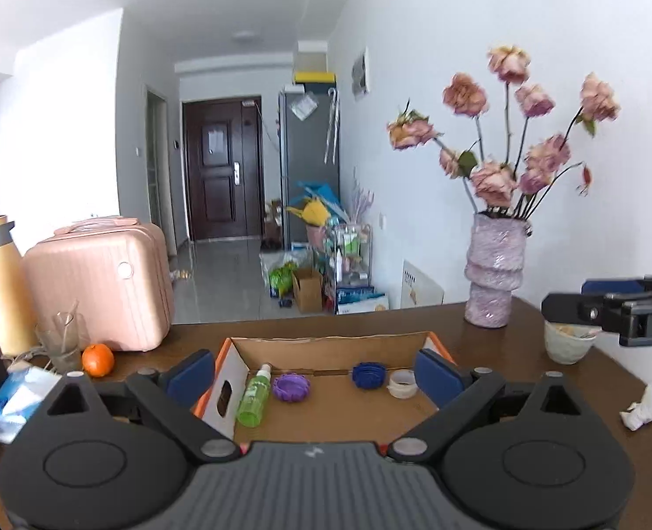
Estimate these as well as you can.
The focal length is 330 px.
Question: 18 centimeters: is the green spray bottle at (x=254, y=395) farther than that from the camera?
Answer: Yes

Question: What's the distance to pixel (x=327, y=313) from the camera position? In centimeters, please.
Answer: 236.0 centimeters

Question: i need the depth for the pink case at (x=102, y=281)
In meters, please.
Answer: 0.483 meters

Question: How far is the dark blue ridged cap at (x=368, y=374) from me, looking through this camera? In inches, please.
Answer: 19.1 inches

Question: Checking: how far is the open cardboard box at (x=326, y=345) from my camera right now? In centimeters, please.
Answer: 50.6 centimeters

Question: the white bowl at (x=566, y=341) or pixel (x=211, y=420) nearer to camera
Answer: Pixel (x=211, y=420)

